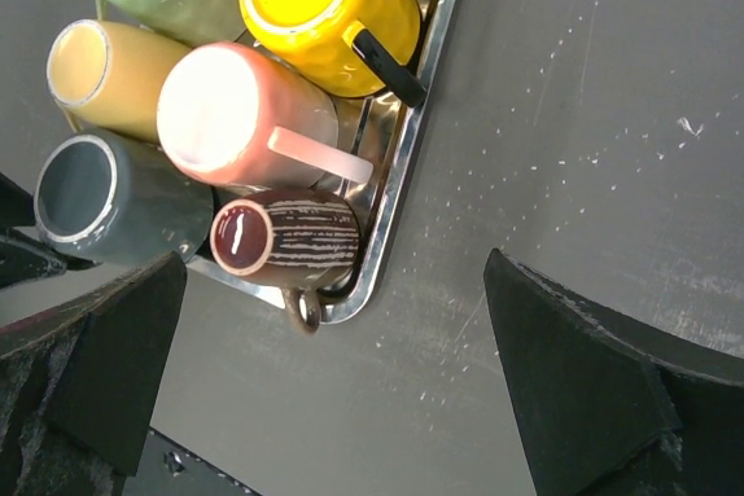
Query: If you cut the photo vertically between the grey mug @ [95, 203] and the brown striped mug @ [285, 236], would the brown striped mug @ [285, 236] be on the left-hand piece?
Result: no
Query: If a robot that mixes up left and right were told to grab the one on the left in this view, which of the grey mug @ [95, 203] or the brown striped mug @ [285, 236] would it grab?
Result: the brown striped mug
